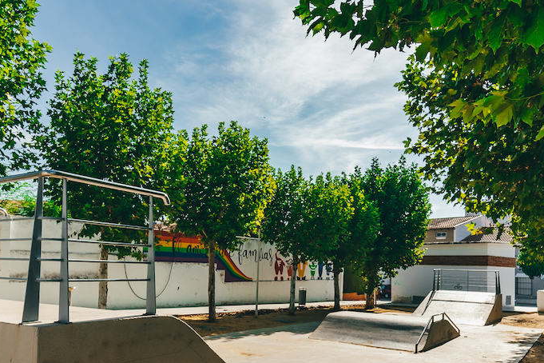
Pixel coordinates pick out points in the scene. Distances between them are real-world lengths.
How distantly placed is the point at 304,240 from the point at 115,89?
10.7 m

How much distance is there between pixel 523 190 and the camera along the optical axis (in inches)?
267

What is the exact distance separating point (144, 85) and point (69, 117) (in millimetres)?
2560

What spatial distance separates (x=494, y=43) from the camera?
2867 mm

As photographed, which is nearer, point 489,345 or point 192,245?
point 489,345

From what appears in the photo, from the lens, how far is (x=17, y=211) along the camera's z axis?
21684 millimetres

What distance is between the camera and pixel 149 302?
439 cm

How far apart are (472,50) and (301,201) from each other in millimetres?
17779

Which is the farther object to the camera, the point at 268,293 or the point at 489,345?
the point at 268,293

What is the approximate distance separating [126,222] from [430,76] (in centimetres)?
949

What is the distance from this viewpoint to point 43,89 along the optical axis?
1152 centimetres

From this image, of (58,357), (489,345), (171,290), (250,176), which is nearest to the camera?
(58,357)

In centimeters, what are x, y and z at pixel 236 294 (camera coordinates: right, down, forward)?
(-193, 615, 2408)

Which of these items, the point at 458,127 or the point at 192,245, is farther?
the point at 192,245

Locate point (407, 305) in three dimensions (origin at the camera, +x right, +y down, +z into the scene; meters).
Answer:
(9.07, 8.59, 30.65)

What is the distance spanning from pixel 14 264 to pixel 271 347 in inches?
464

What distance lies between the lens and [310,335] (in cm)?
1262

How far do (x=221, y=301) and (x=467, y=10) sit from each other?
21.8 metres

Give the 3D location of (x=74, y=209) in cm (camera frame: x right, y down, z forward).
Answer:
(-598, 96, 1409)

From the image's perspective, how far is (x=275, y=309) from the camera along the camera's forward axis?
2349cm

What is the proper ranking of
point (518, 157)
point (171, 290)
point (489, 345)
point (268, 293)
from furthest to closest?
point (268, 293), point (171, 290), point (489, 345), point (518, 157)

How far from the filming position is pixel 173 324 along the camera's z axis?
4.39 metres

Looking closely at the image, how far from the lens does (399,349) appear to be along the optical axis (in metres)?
10.9
